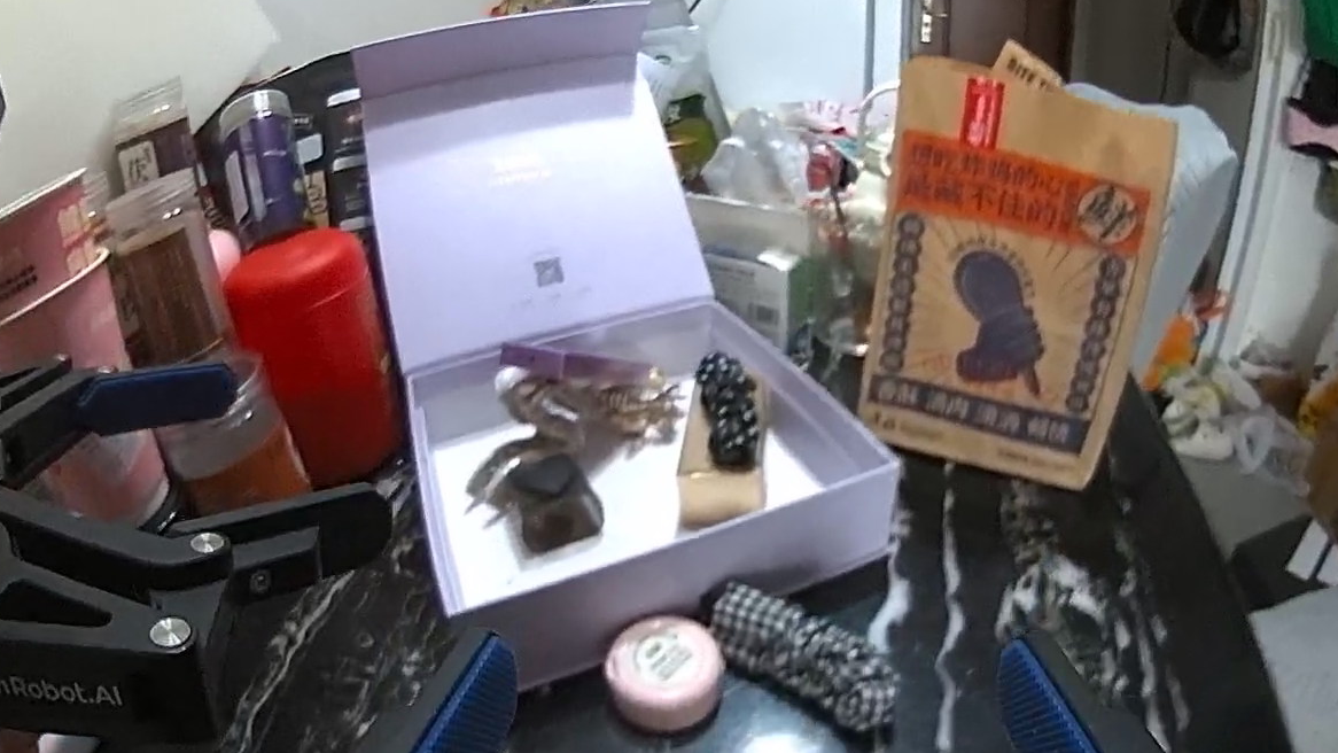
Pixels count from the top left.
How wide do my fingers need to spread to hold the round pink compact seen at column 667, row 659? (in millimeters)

49 millimeters

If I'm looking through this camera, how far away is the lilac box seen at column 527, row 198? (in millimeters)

459 millimeters

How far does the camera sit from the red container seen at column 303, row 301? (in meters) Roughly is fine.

0.35 meters

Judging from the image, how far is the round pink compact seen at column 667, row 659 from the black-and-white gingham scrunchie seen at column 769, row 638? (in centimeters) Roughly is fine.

4 centimeters

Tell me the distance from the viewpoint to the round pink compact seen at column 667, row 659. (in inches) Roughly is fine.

11 inches

